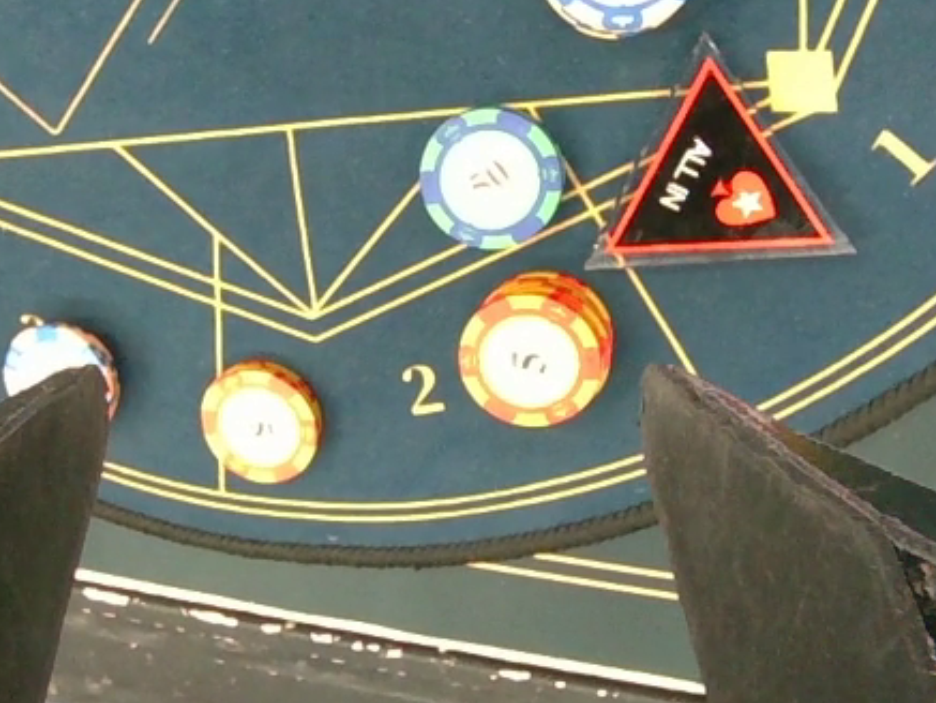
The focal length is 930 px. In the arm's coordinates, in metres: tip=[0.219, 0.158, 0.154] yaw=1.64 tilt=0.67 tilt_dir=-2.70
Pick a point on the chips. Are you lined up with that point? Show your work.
Chips: pixel (536, 350)
Spot straight below the gripper: (497, 279)
Offset right in the picture ≈ 0.014 m
Offset up in the picture ≈ -0.018 m
Picture right, in the arm's axes = (cos(yaw), sin(yaw)) = (cos(1.64), sin(1.64)) = (-0.069, 0.998)
Picture up, in the arm's axes = (-sin(yaw), cos(yaw)) = (-0.998, -0.069)
Move = offset right × picture right + offset up × picture up = 0.014 × (-0.069, 0.998) + (-0.018) × (-0.998, -0.069) = (0.017, 0.015) m
New position = tip + move = (0.219, 0.158) + (0.017, 0.015) = (0.236, 0.173) m
Length of the move = √(0.017² + 0.015²) = 0.023 m
Lined up (within 0.02 m)? 0.023 ≥ 0.02, so no
